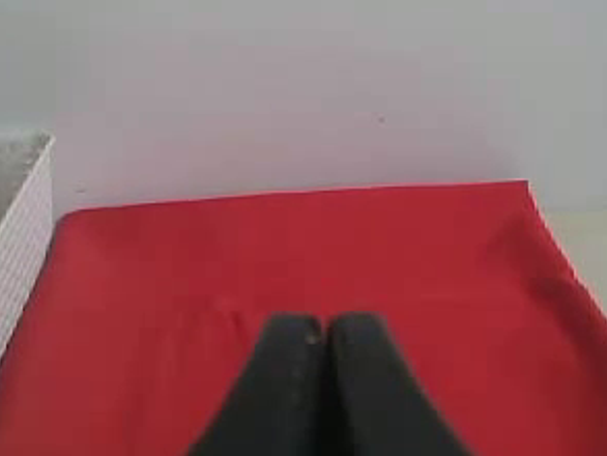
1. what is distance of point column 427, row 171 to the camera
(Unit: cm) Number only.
72.0
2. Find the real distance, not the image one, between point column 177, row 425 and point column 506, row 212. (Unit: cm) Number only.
28.4
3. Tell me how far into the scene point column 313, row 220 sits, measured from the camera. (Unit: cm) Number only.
68.9
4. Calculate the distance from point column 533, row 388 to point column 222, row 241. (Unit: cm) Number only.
23.9
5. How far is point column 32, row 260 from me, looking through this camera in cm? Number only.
62.6
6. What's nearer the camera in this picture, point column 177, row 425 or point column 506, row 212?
point column 177, row 425
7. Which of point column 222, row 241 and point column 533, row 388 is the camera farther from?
point column 222, row 241
